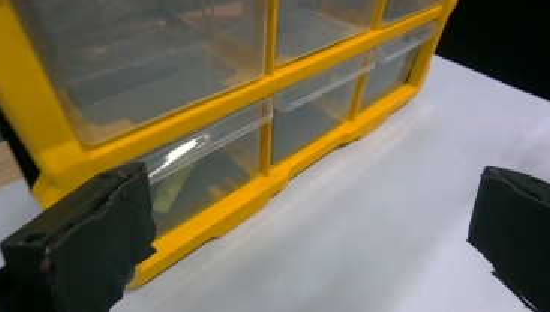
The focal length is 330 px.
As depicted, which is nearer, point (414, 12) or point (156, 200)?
point (156, 200)

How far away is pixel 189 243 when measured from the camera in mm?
233

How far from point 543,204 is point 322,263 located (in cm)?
19.7

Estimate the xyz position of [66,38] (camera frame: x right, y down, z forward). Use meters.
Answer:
(-0.078, -0.044, 0.124)

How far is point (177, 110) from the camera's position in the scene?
0.179 metres

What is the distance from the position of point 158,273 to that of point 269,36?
0.596 feet

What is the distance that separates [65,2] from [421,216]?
287 mm

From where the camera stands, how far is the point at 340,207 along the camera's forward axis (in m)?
0.289

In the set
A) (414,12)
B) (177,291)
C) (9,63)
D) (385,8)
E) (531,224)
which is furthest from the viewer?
(414,12)

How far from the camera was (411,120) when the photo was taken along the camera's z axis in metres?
0.391

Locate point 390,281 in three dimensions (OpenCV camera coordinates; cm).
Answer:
(8.7, 9.4, 24.1)

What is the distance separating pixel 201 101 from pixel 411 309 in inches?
7.91

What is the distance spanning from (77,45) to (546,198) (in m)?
0.157

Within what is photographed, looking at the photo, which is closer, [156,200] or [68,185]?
[68,185]

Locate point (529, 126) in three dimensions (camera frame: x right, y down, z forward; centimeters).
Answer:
(31.5, -3.6, 39.5)

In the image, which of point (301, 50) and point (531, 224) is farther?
point (301, 50)

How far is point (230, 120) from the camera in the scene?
20.5 centimetres

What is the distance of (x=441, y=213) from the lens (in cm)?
29.0

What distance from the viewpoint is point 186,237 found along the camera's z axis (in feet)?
0.760

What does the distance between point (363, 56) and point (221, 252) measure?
0.656 ft

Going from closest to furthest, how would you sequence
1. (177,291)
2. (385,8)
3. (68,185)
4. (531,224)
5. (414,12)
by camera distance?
(531,224)
(68,185)
(177,291)
(385,8)
(414,12)

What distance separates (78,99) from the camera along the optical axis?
0.139 meters

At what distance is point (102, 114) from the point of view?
151 millimetres
